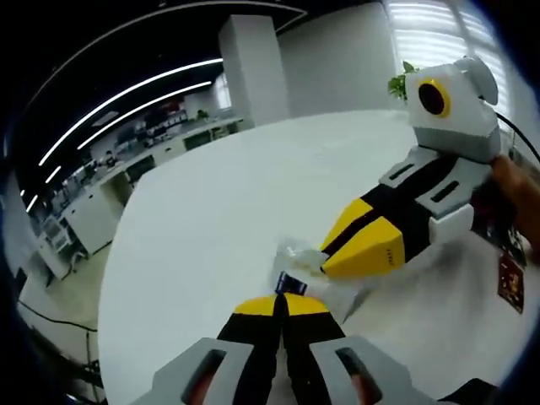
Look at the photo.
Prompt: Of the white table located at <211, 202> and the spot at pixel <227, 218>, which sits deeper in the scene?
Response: white table located at <211, 202>

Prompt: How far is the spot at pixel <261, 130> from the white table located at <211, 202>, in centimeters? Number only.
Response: 58.9

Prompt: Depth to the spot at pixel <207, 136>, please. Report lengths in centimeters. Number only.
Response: 249.1

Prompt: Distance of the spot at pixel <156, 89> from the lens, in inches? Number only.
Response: 118.2

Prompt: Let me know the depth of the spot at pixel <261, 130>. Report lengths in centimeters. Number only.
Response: 73.0

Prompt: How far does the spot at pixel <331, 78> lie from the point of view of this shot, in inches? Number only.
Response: 86.7

